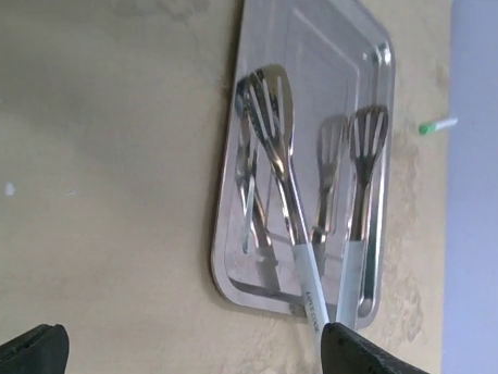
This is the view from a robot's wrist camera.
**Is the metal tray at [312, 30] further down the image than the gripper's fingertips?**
No.

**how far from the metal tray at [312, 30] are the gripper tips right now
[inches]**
The metal tray at [312, 30] is located 16.2 inches from the end effector's fingertips.

